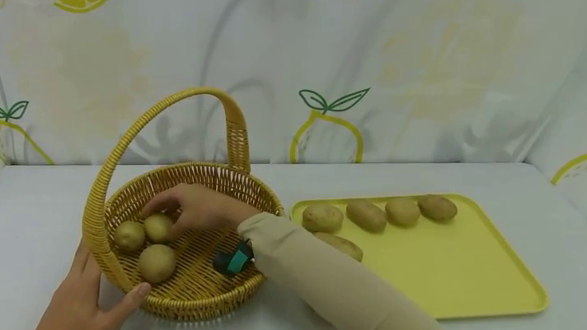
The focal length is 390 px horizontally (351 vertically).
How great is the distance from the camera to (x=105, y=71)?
22.14 inches

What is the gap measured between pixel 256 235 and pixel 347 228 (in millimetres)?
231

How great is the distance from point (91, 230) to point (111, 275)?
0.272 feet

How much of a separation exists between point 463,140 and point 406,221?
22.5cm

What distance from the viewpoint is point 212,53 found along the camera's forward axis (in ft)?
1.880

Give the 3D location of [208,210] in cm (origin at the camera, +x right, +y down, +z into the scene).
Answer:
(-10.2, 6.1, 45.9)

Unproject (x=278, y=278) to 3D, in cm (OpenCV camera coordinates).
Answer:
(-1.7, 13.4, 42.2)

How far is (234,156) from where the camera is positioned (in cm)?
54.7

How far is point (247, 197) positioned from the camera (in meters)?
0.585

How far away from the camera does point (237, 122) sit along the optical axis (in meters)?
0.495

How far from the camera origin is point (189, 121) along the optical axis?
2.101 ft

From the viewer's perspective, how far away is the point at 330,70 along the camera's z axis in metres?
0.611

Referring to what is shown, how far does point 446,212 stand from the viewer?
61.6 centimetres

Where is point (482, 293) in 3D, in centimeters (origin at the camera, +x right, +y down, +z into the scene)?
(23.3, 17.9, 53.7)

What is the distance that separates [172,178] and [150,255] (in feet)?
0.466

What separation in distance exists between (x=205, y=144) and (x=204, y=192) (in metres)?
0.218

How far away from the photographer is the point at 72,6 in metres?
0.470
